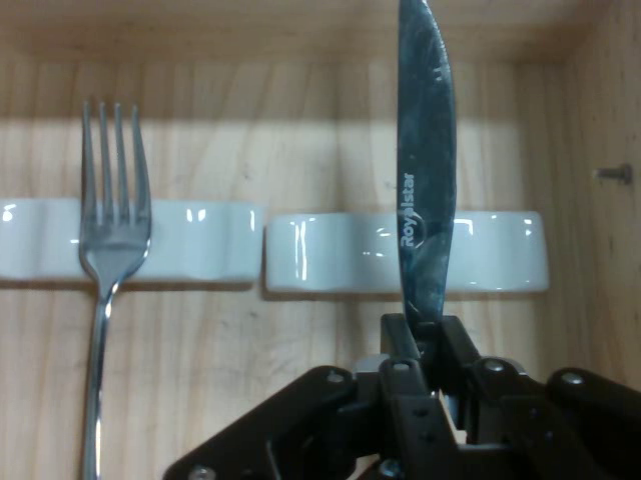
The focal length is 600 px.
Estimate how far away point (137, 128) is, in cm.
25.5
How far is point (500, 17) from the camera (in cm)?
24.8
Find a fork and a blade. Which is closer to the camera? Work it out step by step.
Fork: at (114, 230), depth: about 24.6 cm
Blade: at (426, 174), depth: about 17.5 cm
Compare the depths: 17.5 < 24.6
Closer: blade
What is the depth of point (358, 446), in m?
0.13
